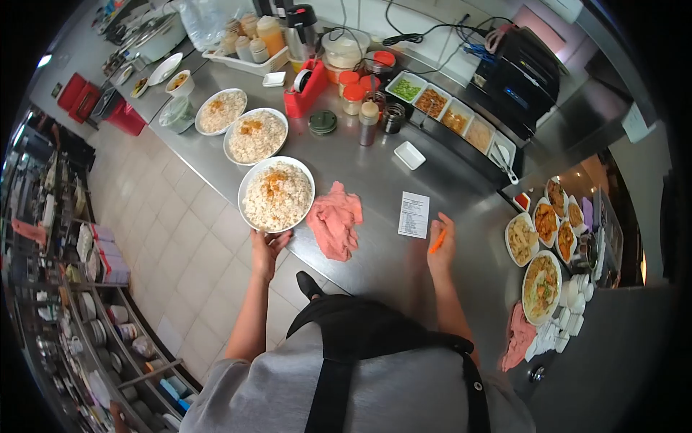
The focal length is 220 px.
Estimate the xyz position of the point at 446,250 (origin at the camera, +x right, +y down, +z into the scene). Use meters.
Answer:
(0.232, 0.054, 0.441)

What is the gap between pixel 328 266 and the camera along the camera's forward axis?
55.3cm

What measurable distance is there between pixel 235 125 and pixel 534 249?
1027mm

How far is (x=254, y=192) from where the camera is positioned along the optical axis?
20.54 inches

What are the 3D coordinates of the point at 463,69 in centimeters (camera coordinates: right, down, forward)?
(37.6, -47.4, 47.1)

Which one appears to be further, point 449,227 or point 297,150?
point 297,150

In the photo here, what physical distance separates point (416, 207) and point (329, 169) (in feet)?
0.871

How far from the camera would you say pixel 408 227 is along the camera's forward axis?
566 millimetres

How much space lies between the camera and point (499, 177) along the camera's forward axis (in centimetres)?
58.6

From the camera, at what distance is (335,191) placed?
0.576 metres

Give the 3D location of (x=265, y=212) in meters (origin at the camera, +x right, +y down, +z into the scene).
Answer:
(-0.181, -0.032, 0.523)

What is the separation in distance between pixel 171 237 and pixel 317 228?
4.913 feet

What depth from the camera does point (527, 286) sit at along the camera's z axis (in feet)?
1.596

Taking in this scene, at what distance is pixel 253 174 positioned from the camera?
55.7 cm

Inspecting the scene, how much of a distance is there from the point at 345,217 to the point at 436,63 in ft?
1.877

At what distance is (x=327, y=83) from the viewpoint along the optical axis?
0.669 meters

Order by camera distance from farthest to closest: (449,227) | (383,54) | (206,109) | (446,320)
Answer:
(206,109), (383,54), (449,227), (446,320)

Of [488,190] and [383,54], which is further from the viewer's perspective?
[488,190]

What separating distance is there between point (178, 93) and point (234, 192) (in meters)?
0.572

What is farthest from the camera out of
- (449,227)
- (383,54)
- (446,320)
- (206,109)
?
(206,109)

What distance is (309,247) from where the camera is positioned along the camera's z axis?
0.569 meters

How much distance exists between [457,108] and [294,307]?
4.269ft
